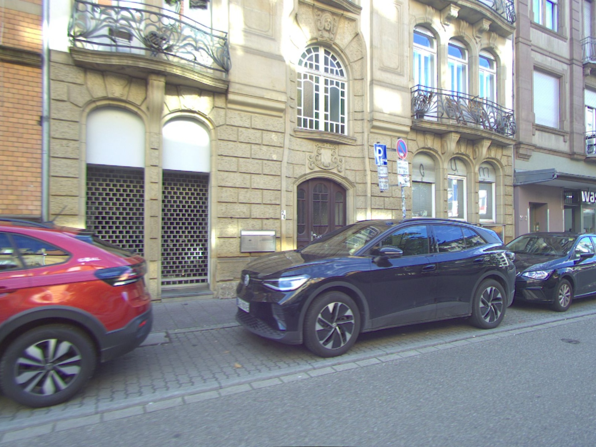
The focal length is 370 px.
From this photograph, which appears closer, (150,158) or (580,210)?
(150,158)

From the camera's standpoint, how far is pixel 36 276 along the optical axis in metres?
3.18

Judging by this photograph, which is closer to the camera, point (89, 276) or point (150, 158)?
point (89, 276)

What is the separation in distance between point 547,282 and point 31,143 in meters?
9.33

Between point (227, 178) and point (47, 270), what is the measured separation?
4.76 metres

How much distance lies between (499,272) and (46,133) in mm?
7768

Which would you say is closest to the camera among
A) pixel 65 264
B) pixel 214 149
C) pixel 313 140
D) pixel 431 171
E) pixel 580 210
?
pixel 65 264

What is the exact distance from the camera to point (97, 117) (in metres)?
6.95

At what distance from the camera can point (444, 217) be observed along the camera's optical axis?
10670 mm

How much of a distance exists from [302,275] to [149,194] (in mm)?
4185

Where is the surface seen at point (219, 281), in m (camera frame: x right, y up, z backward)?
(-1.57, -1.13, -7.52)

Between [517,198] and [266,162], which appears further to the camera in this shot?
[517,198]

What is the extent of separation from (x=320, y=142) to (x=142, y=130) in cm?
391

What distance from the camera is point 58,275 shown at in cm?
324

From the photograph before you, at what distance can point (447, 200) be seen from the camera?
11.3 metres

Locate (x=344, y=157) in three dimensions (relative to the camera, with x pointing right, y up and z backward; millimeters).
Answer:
(1194, 1620, -9269)

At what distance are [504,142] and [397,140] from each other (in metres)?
6.26

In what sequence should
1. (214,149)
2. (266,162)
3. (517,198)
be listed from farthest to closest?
(517,198) → (266,162) → (214,149)

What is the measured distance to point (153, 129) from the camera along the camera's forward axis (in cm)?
721

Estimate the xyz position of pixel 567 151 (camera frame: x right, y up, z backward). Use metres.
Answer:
(10.31, 2.65, -13.54)

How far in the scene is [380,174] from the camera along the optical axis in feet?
24.5

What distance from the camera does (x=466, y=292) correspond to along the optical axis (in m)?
5.29

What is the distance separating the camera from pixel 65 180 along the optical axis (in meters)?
6.54
